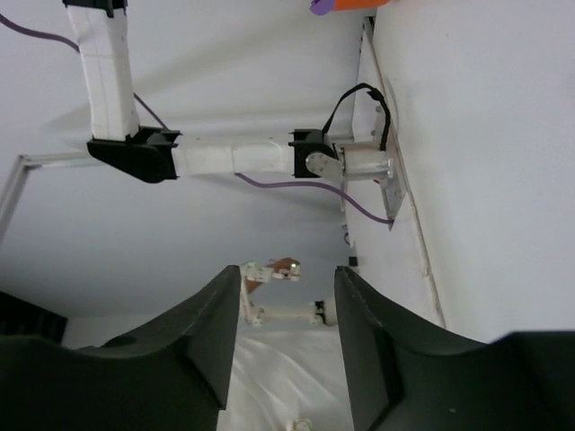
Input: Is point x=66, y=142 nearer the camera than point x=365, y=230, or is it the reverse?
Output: point x=365, y=230
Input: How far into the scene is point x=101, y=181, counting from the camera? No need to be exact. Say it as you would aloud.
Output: one thousand two hundred thirty-two millimetres
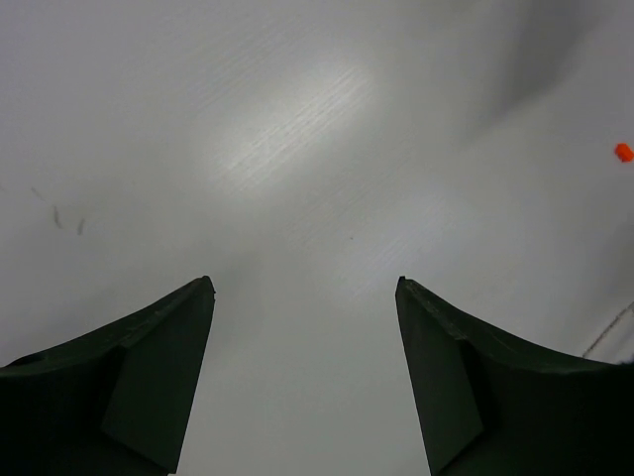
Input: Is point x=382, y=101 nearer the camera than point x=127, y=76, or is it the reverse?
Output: point x=127, y=76
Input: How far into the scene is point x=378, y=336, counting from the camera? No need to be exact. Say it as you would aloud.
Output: three hundred seventy-seven millimetres
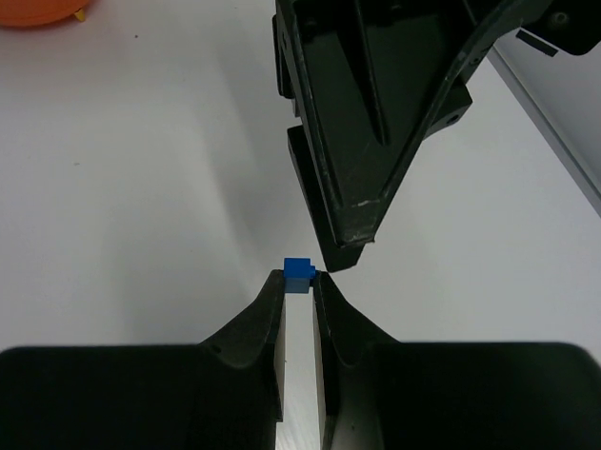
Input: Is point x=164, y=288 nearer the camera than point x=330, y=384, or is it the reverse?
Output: point x=330, y=384
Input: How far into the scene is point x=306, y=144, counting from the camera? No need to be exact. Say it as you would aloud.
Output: one hundred eighty-three millimetres
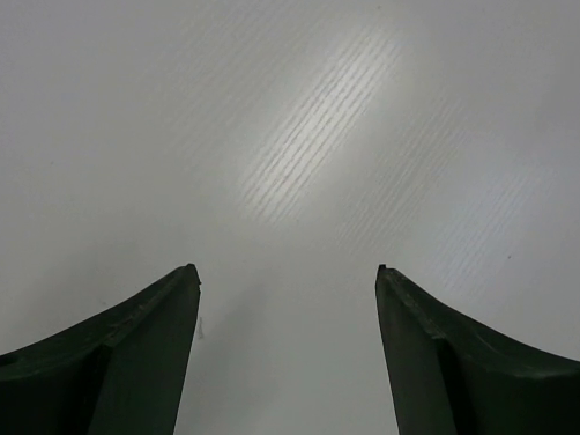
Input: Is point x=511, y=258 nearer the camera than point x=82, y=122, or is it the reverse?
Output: point x=82, y=122
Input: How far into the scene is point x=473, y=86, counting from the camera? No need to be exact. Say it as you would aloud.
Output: three hundred twelve millimetres
